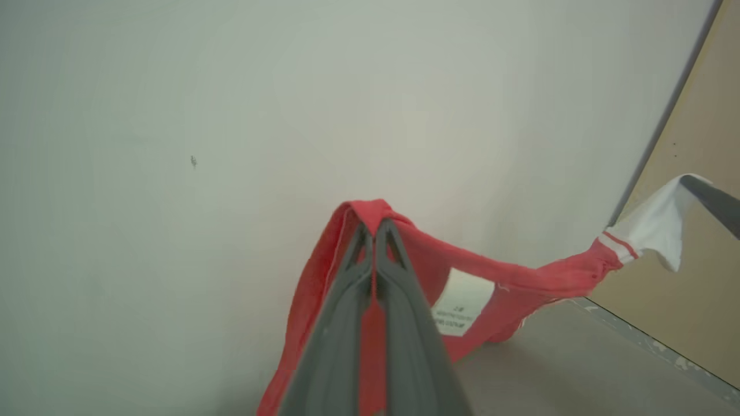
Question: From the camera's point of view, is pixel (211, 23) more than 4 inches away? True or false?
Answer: True.

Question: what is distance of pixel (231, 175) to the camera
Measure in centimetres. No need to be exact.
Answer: Roughly 28 centimetres.

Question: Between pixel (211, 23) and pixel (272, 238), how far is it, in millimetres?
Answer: Roughly 213 millimetres.

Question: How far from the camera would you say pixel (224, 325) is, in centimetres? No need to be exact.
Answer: Roughly 33 centimetres.

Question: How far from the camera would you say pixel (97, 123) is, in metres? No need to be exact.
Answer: Roughly 0.21 metres.

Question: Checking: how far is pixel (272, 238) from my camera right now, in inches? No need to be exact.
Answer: Roughly 13 inches.

